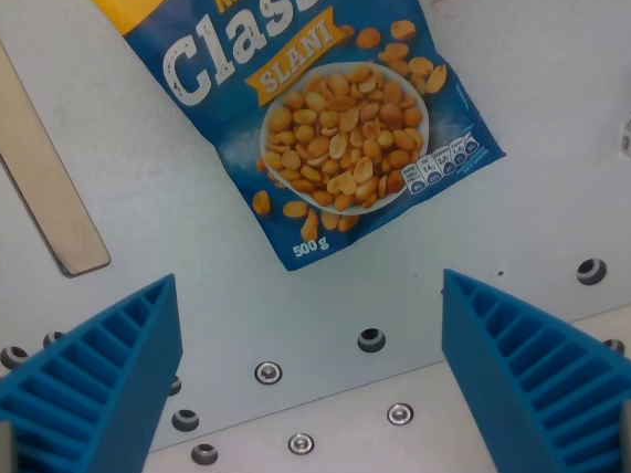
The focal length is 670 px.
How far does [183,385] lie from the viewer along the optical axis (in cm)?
45.9

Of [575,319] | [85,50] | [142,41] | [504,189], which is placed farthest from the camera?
[575,319]

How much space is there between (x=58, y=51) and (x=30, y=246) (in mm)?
122

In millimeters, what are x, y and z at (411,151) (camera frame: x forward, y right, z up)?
(370, 53, 46)

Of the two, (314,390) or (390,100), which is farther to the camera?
(314,390)

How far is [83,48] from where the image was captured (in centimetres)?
36.5

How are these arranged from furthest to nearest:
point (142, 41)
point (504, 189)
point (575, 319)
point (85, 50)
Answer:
point (575, 319), point (504, 189), point (85, 50), point (142, 41)

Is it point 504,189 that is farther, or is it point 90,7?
point 504,189

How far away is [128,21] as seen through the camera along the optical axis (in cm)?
33.4

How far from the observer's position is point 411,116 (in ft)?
1.180

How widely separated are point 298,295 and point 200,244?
71 millimetres

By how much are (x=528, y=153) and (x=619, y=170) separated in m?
0.057

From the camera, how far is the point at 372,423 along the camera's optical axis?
47.8 centimetres

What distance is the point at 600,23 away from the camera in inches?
14.57

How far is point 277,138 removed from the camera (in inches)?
14.32

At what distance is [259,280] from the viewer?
42.6 centimetres

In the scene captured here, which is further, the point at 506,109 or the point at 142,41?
the point at 506,109

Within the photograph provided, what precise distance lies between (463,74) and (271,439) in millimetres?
281

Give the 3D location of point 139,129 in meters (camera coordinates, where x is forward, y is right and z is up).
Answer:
(0.384, -0.101, 0.061)

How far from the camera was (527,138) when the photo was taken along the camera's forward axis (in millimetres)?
394

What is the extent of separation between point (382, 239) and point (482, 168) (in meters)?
0.072

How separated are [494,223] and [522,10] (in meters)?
0.124

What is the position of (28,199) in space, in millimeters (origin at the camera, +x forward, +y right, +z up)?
(400, -171, 22)
